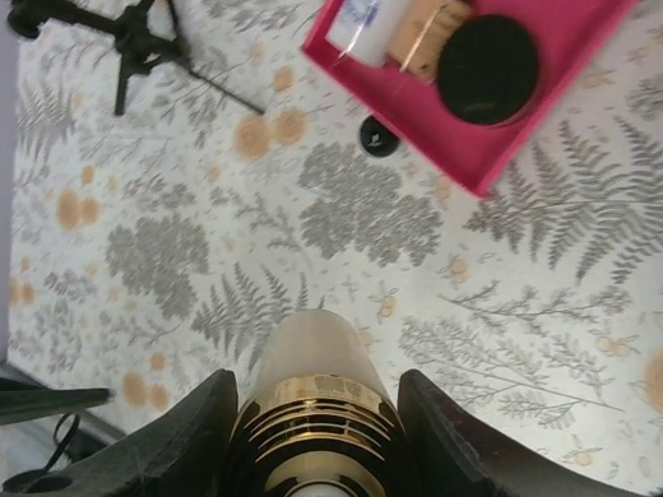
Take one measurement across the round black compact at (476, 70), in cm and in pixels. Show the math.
Real span ≈ 6.1 cm
Opposite edges: (437, 70), (539, 70)
Span in pixels = 539 - 437 = 102 px
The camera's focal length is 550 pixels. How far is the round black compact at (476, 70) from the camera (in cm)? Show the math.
Depth = focal length × real span / span in pixels = 550 × 6.1 / 102 = 32.9 cm
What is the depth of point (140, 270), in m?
0.571
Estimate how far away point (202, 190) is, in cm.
51.2
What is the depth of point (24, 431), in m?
0.724
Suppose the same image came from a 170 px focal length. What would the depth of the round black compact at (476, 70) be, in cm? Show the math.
Depth = focal length × real span / span in pixels = 170 × 6.1 / 102 = 10.2 cm
